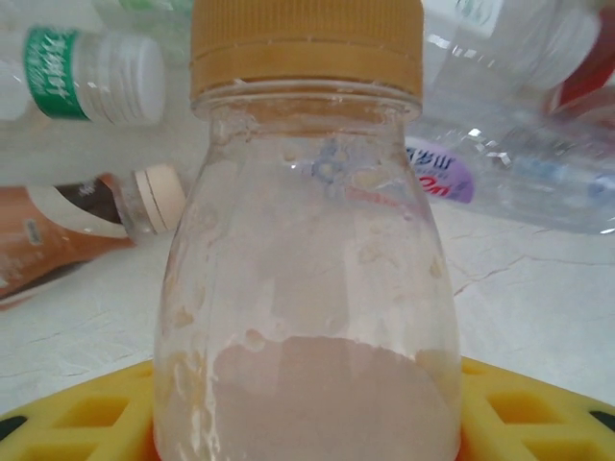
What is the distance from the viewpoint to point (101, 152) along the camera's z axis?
20.2 cm

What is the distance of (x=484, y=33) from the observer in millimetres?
172

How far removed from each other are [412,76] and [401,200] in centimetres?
2.2

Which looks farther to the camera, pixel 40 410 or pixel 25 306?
pixel 25 306

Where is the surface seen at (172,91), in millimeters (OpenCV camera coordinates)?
(-71, -77, 207)

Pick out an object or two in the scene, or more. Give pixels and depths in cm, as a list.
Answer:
- copper-capped bottle [307, 241]: 5.3 cm
- brown bottle [58, 241]: 15.9 cm

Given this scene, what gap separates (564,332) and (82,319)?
0.903 feet

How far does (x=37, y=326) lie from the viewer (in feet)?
0.64

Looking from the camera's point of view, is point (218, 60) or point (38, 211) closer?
point (218, 60)

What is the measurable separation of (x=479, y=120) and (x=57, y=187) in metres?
0.20

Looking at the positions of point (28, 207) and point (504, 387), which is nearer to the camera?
point (504, 387)

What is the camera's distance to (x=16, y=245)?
0.15 metres

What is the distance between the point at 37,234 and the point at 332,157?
151 millimetres

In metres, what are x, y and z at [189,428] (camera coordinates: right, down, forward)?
(-0.015, 0.026, 0.049)

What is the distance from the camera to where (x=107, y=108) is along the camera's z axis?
0.543 ft

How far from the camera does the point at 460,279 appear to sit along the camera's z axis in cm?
21.9

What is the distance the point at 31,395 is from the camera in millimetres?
194

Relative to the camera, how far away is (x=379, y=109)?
0.06 meters
